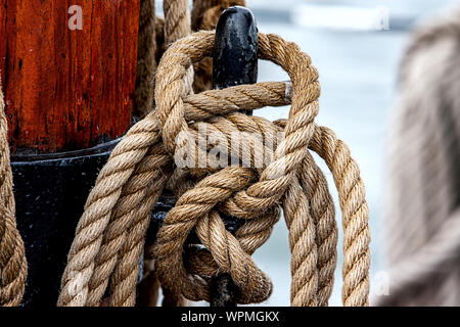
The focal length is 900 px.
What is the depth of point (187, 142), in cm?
94.8
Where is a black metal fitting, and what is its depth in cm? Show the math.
Position in the image: (229, 76)
Endpoints: (223, 305), (237, 6)
Size in the image = √((237 − 223)² + (305 − 6)²) = 299 px
Actual size ≈ 32.0 cm
Depth = focal length × actual size / size in the image = 900 × 32.0 / 299 = 96.3 cm
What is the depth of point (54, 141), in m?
1.005
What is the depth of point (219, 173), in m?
0.953
